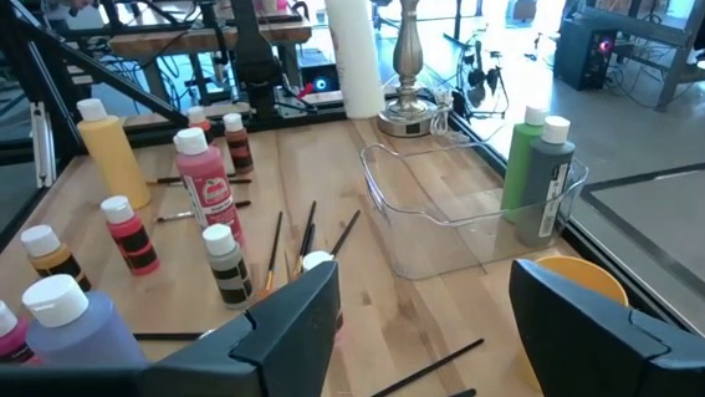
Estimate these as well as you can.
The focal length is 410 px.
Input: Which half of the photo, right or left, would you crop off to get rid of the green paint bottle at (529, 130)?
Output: right
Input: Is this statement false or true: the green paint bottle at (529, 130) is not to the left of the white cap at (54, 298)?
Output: true
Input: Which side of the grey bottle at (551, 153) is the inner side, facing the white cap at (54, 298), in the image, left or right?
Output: left
